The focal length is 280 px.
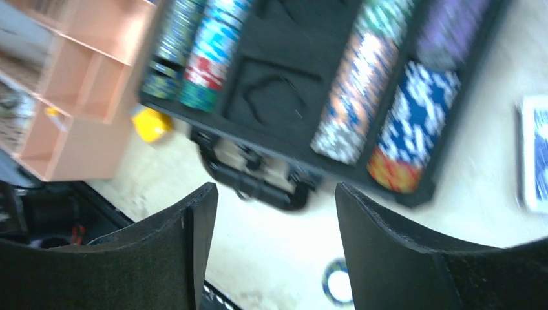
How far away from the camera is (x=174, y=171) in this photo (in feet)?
1.211

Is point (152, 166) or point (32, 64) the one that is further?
point (32, 64)

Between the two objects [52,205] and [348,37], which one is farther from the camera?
[52,205]

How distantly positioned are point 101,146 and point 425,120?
375 mm

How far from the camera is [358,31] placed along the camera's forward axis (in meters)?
0.237

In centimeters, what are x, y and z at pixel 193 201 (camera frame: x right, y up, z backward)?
(-3.4, -1.7, -11.2)

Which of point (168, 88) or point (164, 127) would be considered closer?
point (168, 88)

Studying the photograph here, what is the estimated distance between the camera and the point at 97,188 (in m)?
0.412

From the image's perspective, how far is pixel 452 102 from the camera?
0.214 metres

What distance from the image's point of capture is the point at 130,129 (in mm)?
390

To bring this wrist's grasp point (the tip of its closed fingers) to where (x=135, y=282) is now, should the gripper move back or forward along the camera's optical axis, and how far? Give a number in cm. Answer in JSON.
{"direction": "back", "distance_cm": 8.6}

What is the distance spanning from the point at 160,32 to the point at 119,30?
0.115m

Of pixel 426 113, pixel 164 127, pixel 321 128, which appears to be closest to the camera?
pixel 426 113

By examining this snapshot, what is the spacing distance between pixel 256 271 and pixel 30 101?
1.410 feet

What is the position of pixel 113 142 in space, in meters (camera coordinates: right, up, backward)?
(-0.224, 0.023, -0.376)

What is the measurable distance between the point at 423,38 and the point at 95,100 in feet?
1.238

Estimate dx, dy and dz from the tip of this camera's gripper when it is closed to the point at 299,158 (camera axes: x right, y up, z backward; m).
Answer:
(0.020, 0.016, -0.109)

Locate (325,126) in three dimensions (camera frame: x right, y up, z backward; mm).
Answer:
(39, 28, -239)

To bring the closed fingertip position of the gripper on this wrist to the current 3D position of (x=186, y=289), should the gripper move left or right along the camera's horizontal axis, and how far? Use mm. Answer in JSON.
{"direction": "left", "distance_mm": 31}

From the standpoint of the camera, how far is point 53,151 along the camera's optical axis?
36.7 cm

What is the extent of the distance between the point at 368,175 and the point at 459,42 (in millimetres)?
122

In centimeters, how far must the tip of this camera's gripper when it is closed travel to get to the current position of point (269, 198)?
15.5

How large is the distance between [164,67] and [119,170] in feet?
0.609

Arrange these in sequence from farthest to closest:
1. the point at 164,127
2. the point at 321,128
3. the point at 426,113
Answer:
1. the point at 164,127
2. the point at 321,128
3. the point at 426,113

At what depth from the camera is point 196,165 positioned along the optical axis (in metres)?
0.358

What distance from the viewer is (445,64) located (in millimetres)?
216

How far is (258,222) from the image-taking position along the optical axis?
328 millimetres
